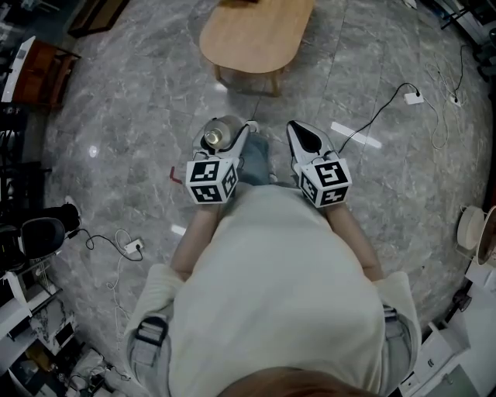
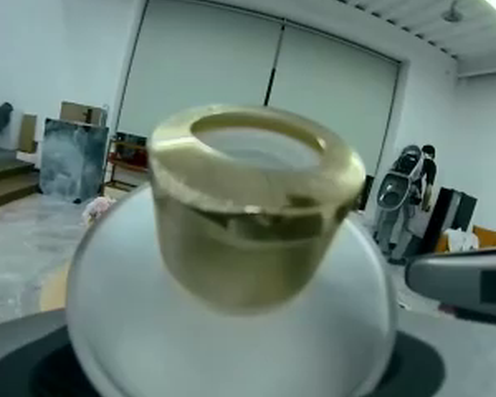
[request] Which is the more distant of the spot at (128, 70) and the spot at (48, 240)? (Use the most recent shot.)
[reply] spot at (128, 70)
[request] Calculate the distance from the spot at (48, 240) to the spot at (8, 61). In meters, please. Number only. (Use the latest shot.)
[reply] 2.58
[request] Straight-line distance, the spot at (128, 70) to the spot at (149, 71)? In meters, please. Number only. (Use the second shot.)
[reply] 0.26
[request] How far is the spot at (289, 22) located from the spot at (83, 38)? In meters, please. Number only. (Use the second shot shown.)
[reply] 2.40
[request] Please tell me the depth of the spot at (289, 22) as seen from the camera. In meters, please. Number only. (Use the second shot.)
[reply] 2.48
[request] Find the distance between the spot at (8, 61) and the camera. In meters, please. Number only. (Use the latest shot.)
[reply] 1.95
